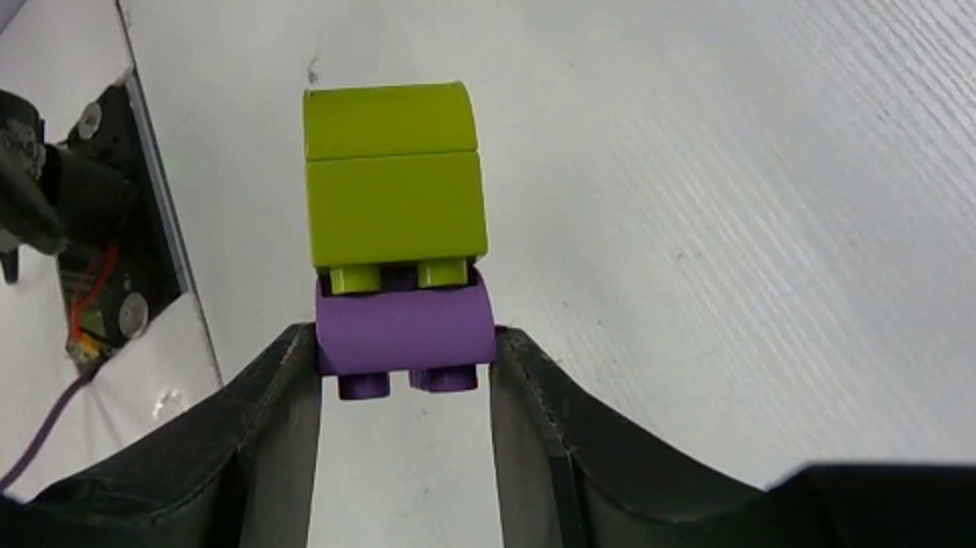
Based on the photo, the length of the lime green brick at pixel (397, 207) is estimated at 31 mm.
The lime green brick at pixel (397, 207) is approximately 19 mm in width.
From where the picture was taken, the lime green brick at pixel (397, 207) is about 141 mm away.
